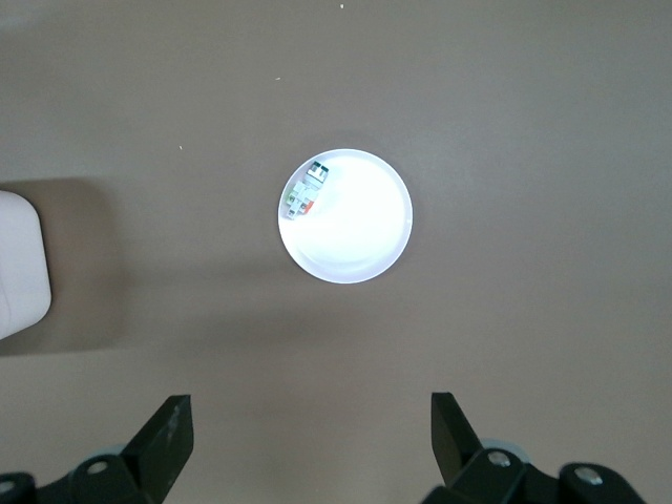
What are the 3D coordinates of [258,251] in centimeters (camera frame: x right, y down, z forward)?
(-11.4, -0.3, 58.5)

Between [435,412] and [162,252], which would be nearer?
[435,412]

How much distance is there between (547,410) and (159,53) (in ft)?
2.48

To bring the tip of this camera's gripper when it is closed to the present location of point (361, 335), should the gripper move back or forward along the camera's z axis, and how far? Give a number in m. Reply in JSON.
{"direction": "forward", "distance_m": 0.430}

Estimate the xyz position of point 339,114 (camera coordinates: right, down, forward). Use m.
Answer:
(0.002, -0.191, 0.559)

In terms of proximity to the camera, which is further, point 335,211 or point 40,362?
point 40,362

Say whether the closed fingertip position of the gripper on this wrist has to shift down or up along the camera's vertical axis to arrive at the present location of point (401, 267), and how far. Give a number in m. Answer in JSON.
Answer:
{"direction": "up", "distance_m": 0.040}

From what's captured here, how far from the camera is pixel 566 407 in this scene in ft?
1.96

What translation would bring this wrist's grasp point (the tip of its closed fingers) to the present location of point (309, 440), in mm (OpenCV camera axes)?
(-34, 225, 452)

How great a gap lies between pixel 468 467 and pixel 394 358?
0.51 m

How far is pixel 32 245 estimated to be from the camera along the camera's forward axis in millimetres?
559

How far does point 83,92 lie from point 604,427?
898mm

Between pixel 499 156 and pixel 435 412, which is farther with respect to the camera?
pixel 499 156

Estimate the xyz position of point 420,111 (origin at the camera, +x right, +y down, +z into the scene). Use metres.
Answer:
(0.112, -0.194, 0.555)

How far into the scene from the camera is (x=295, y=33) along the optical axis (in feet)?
1.80

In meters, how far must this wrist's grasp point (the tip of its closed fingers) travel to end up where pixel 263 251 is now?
0.44

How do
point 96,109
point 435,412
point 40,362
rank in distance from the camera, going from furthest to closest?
point 40,362 > point 96,109 > point 435,412

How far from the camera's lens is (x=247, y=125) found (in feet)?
1.85

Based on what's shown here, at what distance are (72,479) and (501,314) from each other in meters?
0.57

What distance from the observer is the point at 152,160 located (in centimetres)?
57.4

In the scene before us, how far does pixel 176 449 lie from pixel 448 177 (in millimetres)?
506

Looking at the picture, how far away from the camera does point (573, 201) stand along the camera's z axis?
1.845ft

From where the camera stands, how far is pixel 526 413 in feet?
1.97

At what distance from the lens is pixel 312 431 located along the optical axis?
614 mm

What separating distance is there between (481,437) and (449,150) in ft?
1.40

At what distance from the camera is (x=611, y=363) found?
588 millimetres

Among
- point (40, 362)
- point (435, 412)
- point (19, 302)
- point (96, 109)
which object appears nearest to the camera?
point (435, 412)
